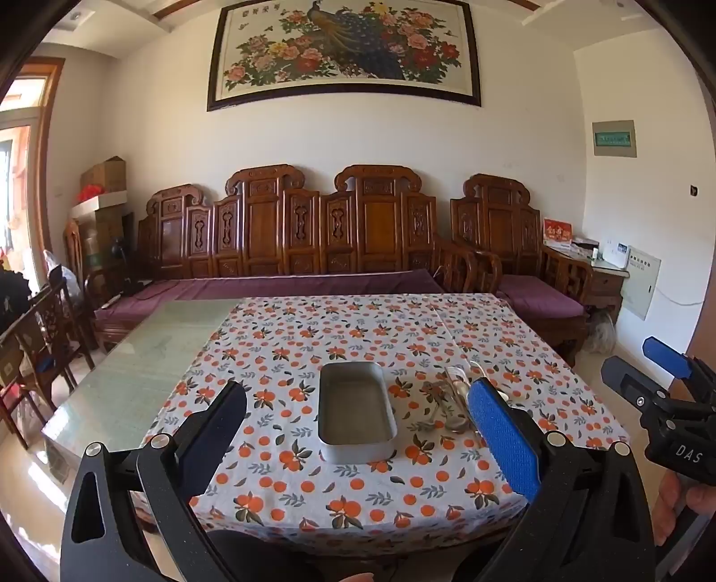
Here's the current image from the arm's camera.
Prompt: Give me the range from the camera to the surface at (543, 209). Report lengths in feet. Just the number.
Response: 5.2

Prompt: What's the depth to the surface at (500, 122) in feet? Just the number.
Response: 4.5

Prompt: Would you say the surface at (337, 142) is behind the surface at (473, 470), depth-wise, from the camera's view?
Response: Yes.

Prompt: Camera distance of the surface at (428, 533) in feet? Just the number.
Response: 1.0

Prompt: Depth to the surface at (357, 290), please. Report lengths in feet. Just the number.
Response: 4.4

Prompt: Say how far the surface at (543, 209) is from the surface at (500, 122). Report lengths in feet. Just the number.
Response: 2.3

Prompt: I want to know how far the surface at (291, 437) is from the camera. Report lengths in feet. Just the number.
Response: 1.4

